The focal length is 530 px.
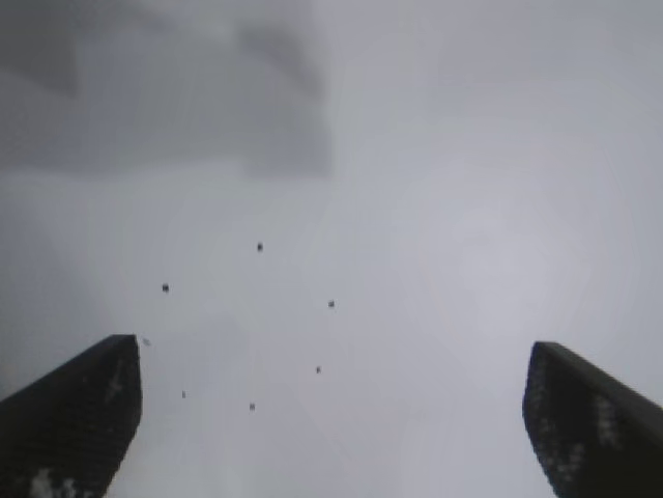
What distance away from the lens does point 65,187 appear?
0.24 m

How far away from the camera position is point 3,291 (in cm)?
24.3

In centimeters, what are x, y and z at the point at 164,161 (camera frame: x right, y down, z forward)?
(-7.5, -3.4, 23.5)

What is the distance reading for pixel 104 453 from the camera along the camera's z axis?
0.10 meters

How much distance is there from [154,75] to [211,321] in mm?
112

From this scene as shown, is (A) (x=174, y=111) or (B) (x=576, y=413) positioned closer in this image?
(B) (x=576, y=413)

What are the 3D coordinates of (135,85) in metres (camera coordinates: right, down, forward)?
(-0.085, -0.065, 0.229)

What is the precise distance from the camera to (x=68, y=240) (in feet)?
0.79

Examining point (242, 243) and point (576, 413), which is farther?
point (242, 243)

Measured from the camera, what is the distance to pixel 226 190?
0.784ft

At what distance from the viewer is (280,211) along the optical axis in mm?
242

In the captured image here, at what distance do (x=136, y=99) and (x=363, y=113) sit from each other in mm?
98

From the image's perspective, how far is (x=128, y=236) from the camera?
0.24 m

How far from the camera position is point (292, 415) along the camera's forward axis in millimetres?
262

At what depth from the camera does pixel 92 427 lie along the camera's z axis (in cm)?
9.9

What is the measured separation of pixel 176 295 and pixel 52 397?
0.16m

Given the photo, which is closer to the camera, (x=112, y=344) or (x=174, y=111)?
(x=112, y=344)

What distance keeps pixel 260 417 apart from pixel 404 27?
193mm

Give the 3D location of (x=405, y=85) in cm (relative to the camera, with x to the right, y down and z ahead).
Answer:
(3.1, -6.7, 23.4)

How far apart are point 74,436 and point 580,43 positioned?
0.787 ft

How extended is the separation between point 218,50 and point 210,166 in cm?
4.9
